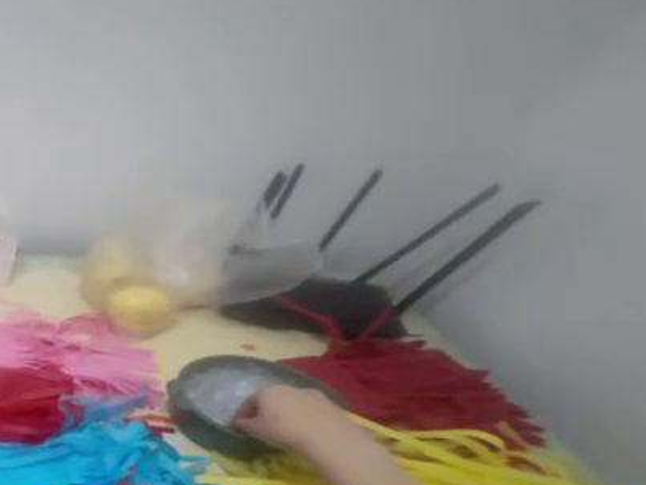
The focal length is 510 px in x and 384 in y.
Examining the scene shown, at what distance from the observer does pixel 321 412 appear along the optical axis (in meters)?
0.511

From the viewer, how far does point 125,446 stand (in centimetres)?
46.8

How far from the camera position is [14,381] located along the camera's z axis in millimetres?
536

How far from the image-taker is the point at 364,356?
34.62 inches

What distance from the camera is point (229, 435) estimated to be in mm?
572

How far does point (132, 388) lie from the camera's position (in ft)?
2.028

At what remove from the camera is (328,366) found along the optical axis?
814mm

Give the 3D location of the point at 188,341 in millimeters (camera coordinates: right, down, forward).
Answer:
(-116, 158, 813)

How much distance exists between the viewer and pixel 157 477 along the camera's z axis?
47.9 cm

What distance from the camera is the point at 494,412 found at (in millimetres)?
846
